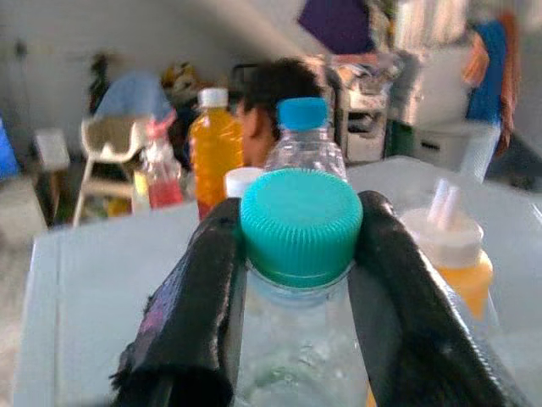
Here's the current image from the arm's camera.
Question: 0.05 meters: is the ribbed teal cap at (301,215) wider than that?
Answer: no

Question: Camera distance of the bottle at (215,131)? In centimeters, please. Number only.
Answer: 41

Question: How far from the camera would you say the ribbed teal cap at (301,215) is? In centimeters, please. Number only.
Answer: 8

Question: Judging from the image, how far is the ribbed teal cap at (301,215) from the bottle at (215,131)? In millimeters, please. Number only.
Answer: 352

